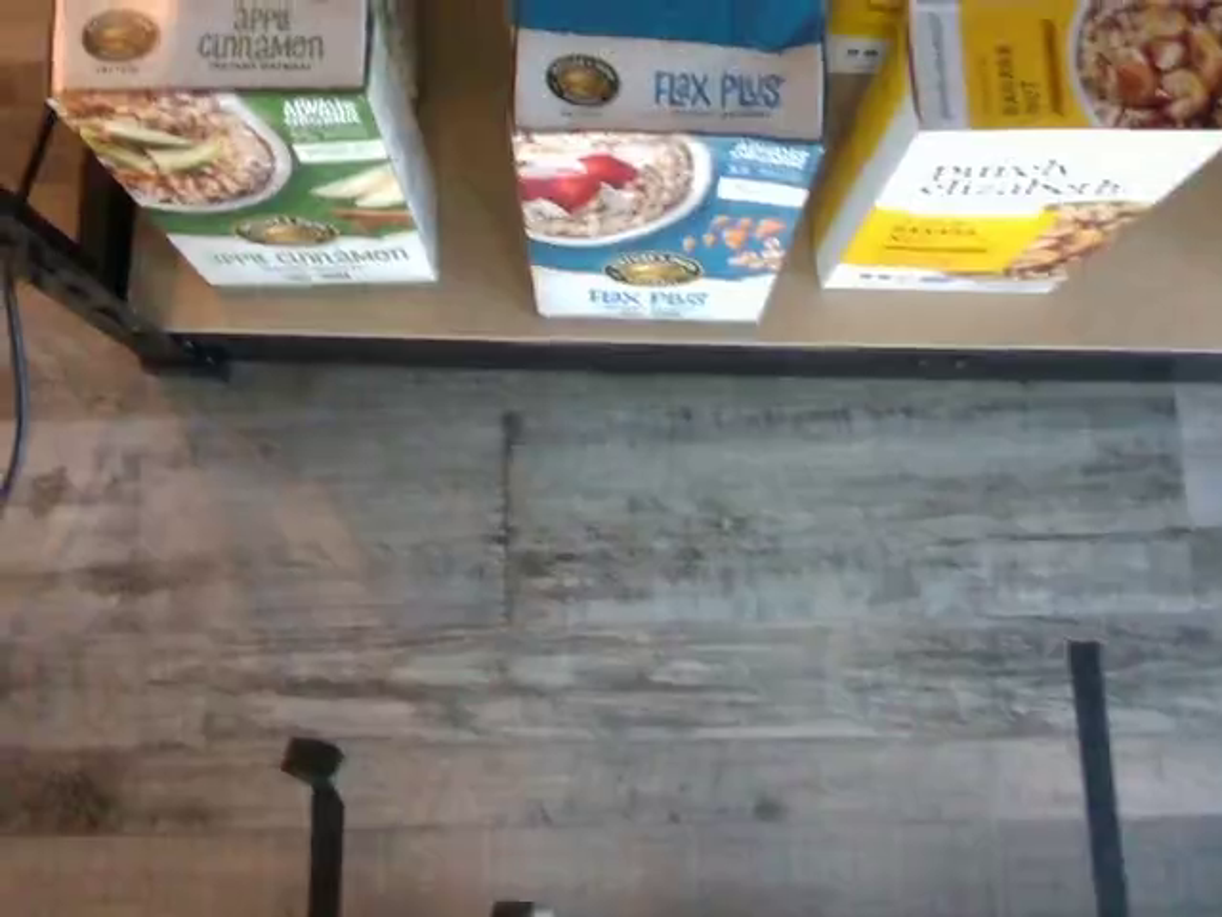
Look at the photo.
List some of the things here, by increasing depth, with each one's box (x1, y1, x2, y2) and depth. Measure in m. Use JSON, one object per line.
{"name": "blue oatmeal box", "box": [516, 0, 825, 141], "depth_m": 0.463}
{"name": "yellow cereal box", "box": [815, 0, 1222, 292], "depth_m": 0.470}
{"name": "green oatmeal box", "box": [52, 31, 437, 287], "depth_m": 0.517}
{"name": "blue oatmeal box", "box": [514, 130, 821, 321], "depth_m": 0.524}

